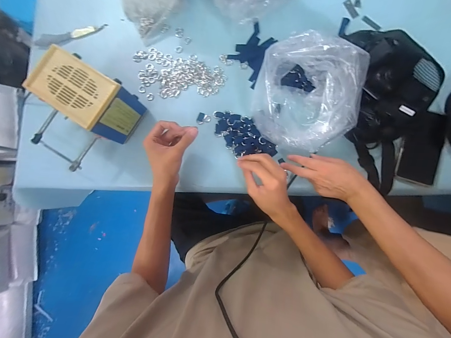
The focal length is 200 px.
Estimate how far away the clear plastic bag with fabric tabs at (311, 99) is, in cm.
40.9
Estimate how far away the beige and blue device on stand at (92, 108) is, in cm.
45.6
